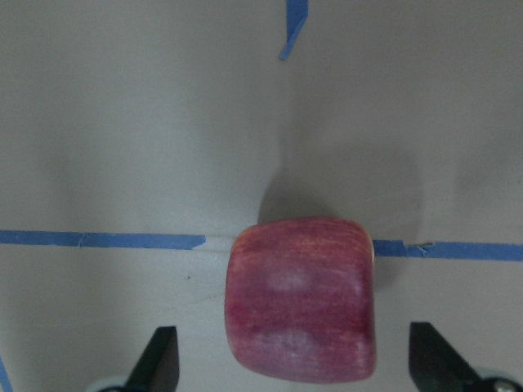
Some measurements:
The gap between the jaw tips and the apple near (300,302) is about 1.9 centimeters.
